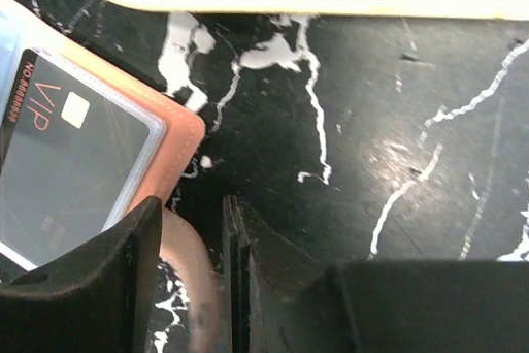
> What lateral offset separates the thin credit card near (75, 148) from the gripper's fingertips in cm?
left: 4.2
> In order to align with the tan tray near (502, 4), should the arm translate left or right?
right
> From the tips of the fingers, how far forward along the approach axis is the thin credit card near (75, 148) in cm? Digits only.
1.5
